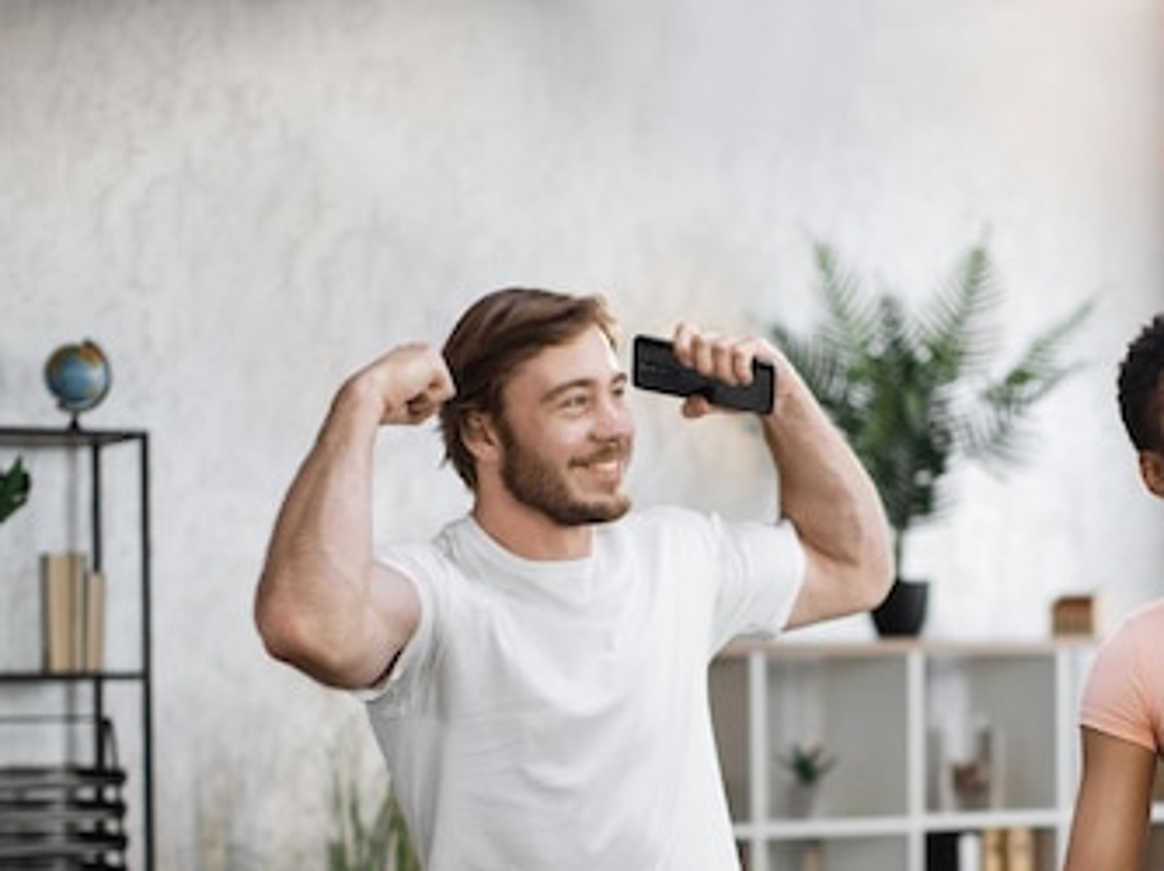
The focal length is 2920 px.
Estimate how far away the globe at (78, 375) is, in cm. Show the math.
Opposite edges: (58, 346), (96, 409)
True span ≈ 13.0 cm
Span in pixels = sqrt((96 - 58)^2 + (409 - 346)^2) = 74 px
Distance from the camera = focal length * true span / span in pixels = 2920 * 13.0 / 74 = 513.0 cm
